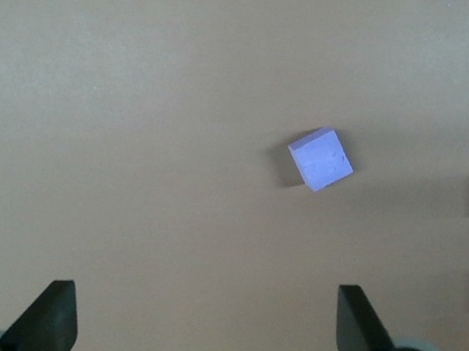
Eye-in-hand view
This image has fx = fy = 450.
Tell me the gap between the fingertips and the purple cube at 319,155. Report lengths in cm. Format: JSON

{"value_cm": 43.5}

